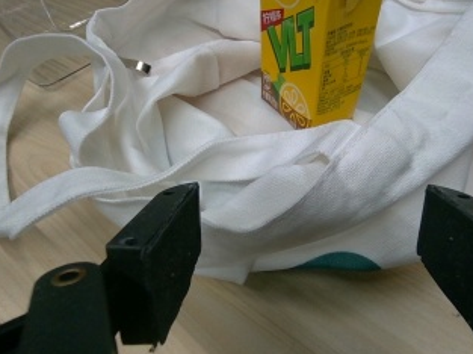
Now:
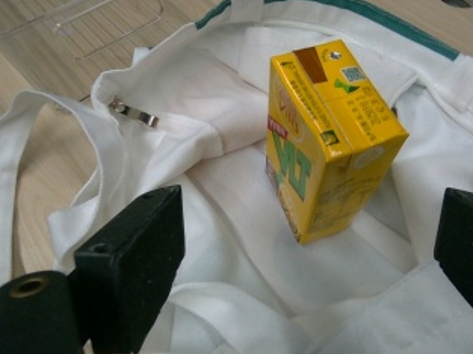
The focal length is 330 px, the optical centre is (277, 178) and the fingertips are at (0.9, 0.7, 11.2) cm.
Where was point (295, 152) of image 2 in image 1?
[294, 21]
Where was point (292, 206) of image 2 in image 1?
[297, 95]
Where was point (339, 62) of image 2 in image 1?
out of view
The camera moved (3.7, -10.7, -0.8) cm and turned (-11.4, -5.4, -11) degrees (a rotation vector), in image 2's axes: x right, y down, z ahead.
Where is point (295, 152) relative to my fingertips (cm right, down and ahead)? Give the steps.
In image 1: (294, 21)
Lens distortion: small
Corrected for the turn = (294, 21) rotated by (11.4, 5.4, 11) degrees = (371, -61)
Disparity in y = -61 - 152 = -213 px
Pixels from centre = -61 - 178 = -239 px
Depth = (focal length * move down - pixels from centre * move ahead) / disparity = (330 * (-10.7) - (-239) * (-0.8)) / (-213) = (-3531 - 191.2) / (-213) = -3722.2 / (-213) = 17.5 cm
Right of the camera = (x - centre x) * depth / focal length = (295 - 277) * 17.5 / 330 = 1.0 cm
Down from the camera = (y - centre y) * depth / focal length = (152 - 178) * 17.5 / 330 = -1.4 cm
Offset = (right, down, depth) - fingertips = (1.0, -1.4, 17.5) - (0.9, 0.7, 11.2) = (0.1, -2.1, 6.3) cm
Between the fingers? no
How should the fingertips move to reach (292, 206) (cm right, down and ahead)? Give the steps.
In image 1: (297, 95)
Lens distortion: small
Corrected for the turn = (297, 95) rotated by (11.4, 5.4, 11) degrees = (355, 28)
Disparity in y = 28 - 206 = -178 px
Pixels from centre = 28 - 178 = -150 px
Depth = (focal length * move down - pixels from centre * move ahead) / disparity = (330 * (-10.7) - (-150) * (-0.8)) / (-178) = (-3531 - 120) / (-178) = -3651 / (-178) = 20.5 cm
Right of the camera = (x - centre x) * depth / focal length = (292 - 277) * 20.5 / 330 = 0.9 cm
Down from the camera = (y - centre y) * depth / focal length = (206 - 178) * 20.5 / 330 = 1.7 cm
Offset = (right, down, depth) - fingertips = (0.9, 1.7, 20.5) - (0.9, 0.7, 11.2) = (0.0, 1.0, 9.3) cm
Between the fingers? no
